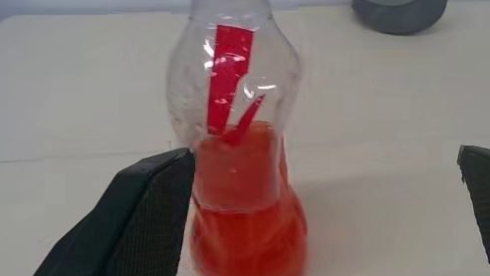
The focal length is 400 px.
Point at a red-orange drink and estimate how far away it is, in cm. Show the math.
Pixel: (249, 244)
Endpoints: (192, 232), (298, 201)
Size in pixels = √((298 − 192)² + (232 − 201)²) = 110 px
Physical size ≈ 4.9 cm
Depth = focal length × physical size ÷ size in pixels = 400 × 4.9 ÷ 110 = 17.8 cm
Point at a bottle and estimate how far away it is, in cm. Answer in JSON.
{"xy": [233, 79], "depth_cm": 13.5}
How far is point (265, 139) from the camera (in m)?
0.147
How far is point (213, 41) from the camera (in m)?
0.136
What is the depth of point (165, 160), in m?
0.086
